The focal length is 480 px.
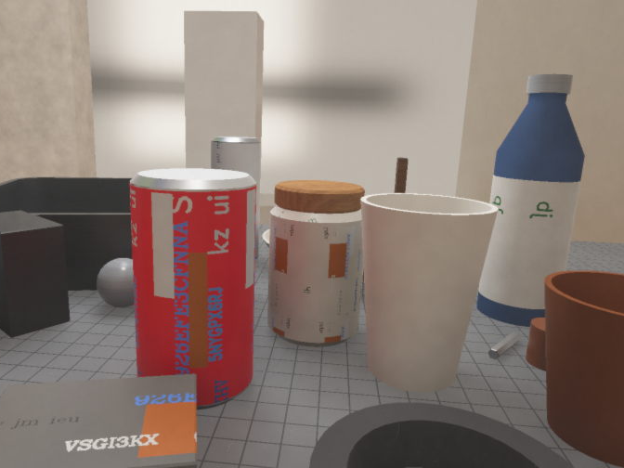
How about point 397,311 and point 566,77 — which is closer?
point 397,311

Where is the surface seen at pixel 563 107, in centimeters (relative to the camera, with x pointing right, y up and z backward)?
(18.6, 9.4, -37.1)

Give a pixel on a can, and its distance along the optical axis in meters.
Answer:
(195, 278), 0.232 meters

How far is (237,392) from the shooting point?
10.23 inches

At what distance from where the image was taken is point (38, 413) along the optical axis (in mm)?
199

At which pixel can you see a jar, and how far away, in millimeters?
(316, 262), 314 millimeters

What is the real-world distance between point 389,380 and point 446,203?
117 millimetres

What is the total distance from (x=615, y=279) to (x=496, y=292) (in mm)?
128

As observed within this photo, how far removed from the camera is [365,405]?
267 mm

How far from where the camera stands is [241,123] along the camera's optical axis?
2689 mm

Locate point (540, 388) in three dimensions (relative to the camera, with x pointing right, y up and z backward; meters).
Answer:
(0.136, -0.092, -0.297)

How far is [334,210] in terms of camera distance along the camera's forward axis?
311mm

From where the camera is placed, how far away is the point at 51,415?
19.8 centimetres

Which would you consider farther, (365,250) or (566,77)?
(566,77)

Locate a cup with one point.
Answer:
(421, 283)

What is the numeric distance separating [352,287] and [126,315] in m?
0.178

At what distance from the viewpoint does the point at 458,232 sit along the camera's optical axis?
0.253 metres

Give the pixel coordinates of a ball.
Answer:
(117, 282)

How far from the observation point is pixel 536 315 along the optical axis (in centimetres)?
38.8

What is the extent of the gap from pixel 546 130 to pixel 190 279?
0.285 m
